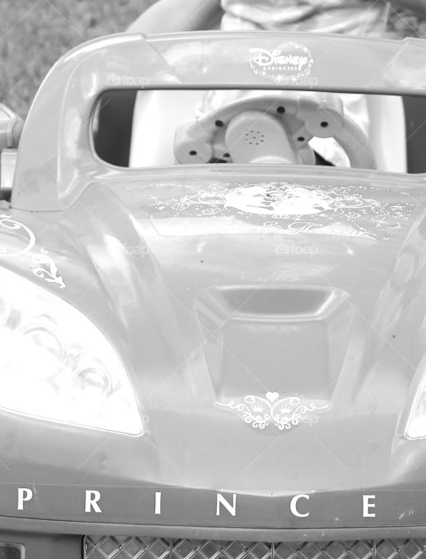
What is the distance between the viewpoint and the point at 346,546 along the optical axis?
2.14m

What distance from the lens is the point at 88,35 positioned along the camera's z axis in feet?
21.4

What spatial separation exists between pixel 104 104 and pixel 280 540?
1.59m

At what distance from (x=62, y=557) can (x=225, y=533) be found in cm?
24

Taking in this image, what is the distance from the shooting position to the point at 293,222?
8.51ft

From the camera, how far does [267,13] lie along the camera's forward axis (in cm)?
352

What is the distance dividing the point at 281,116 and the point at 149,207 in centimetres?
44

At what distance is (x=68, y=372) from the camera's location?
227 centimetres

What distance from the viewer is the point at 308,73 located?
286 cm

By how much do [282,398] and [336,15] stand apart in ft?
4.99

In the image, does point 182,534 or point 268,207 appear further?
point 268,207

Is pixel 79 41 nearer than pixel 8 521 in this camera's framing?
No

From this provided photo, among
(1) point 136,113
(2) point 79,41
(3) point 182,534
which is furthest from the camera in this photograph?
(2) point 79,41

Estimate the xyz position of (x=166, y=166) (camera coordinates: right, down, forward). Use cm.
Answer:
(-9, -22, 289)

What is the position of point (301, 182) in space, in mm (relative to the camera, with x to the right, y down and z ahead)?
(170, -185, 2806)

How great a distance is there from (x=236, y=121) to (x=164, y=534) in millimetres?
1084

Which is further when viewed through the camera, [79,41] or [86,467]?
[79,41]

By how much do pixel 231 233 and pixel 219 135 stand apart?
494 mm

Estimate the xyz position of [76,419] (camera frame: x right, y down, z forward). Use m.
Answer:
(-0.20, 0.21, 2.20)

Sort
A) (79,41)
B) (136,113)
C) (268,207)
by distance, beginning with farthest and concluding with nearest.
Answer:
1. (79,41)
2. (136,113)
3. (268,207)

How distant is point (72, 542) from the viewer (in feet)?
7.05

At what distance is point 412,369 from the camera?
225 cm

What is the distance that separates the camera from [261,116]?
116 inches
